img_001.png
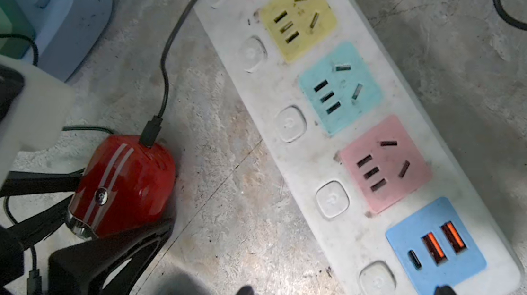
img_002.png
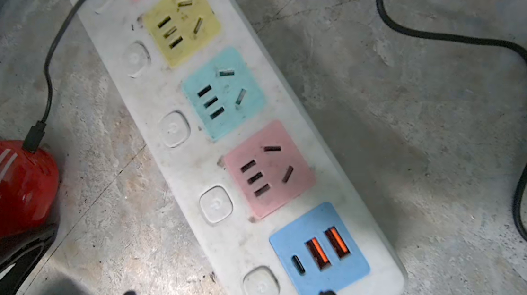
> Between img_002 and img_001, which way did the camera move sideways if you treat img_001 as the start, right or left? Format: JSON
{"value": "right"}
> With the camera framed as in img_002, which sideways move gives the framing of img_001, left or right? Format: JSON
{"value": "left"}
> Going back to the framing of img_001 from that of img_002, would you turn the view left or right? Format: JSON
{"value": "left"}
